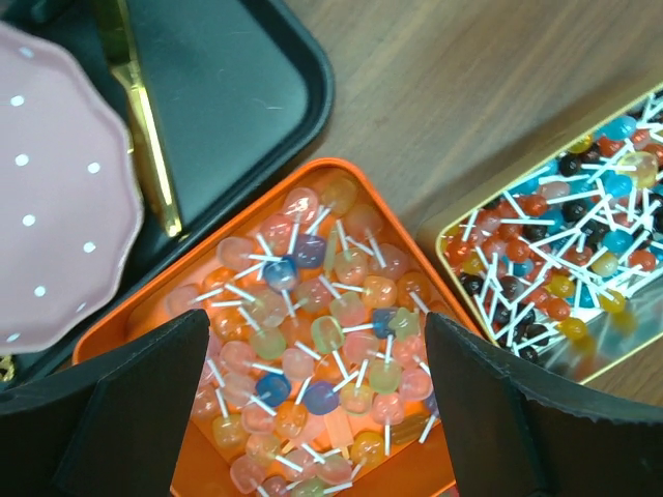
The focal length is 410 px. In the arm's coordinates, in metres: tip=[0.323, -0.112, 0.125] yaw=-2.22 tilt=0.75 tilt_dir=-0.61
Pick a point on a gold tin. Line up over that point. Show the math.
Gold tin: at (565, 357)
Spot straight below the gripper: (328, 275)
Gap right in the image: about 0.148 m
Gap up in the image: about -0.050 m
Image right, in the arm's axes = (cos(yaw), sin(yaw)) = (cos(-2.22), sin(-2.22)) = (-0.605, -0.797)
Image up, in the arm's axes = (-sin(yaw), cos(yaw)) = (0.797, -0.605)
Move = gap right * image right + gap up * image up = 0.148 * (-0.605, -0.797) + (-0.050) * (0.797, -0.605) = (-0.129, -0.088) m
Goal = tip + move = (0.323, -0.112) + (-0.129, -0.088) = (0.194, -0.200) m
Length of the move = sqrt((-0.129)^2 + (-0.088)^2) = 0.156 m
Already lined up (within 0.02 m)? 0.156 >= 0.02, so no
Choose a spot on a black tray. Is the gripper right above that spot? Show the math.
Black tray: at (238, 75)
Spot straight below the gripper: (328, 275)
Gap right in the image: about -0.056 m
Gap up in the image: about 0.122 m
Image right, in the arm's axes = (cos(yaw), sin(yaw)) = (cos(-2.22), sin(-2.22)) = (-0.605, -0.797)
Image up, in the arm's axes = (-sin(yaw), cos(yaw)) = (0.797, -0.605)
Move = gap right * image right + gap up * image up = -0.056 * (-0.605, -0.797) + 0.122 * (0.797, -0.605) = (0.131, -0.029) m
Goal = tip + move = (0.323, -0.112) + (0.131, -0.029) = (0.454, -0.141) m
Length of the move = sqrt(0.131^2 + (-0.029)^2) = 0.134 m
Lined up (within 0.02 m)? 0.134 >= 0.02, so no
